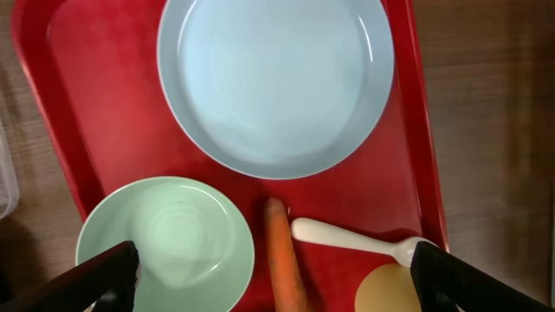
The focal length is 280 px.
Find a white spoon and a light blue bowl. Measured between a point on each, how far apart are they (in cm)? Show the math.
White spoon: at (310, 230), depth ≈ 25.0 cm
Light blue bowl: at (276, 65), depth ≈ 23.5 cm
Offset across the image ≈ 14.5 cm
Depth offset = 25.0 − 23.5 = 1.5 cm
Distance = √(offset across the image² + depth offset²) = √(14.5² + 1.5²) = 14.6 cm
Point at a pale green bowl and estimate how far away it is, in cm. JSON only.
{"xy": [166, 212], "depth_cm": 23.5}
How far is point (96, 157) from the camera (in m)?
0.223
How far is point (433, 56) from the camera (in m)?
0.262
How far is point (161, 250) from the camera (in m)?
0.239
